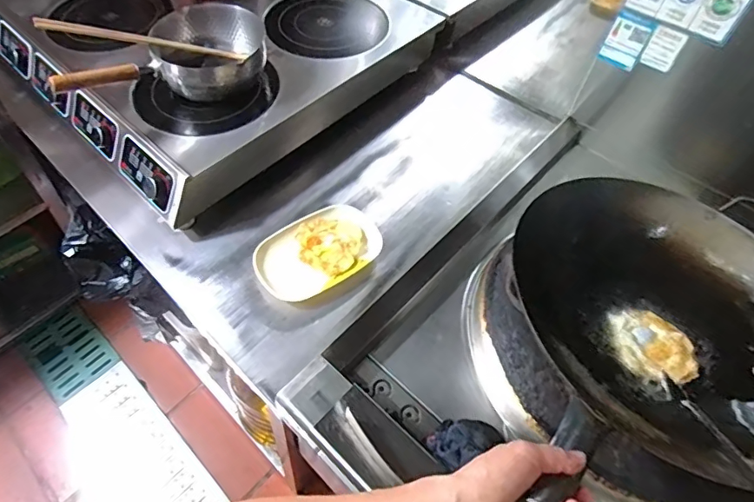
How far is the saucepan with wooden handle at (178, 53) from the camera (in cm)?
96.0
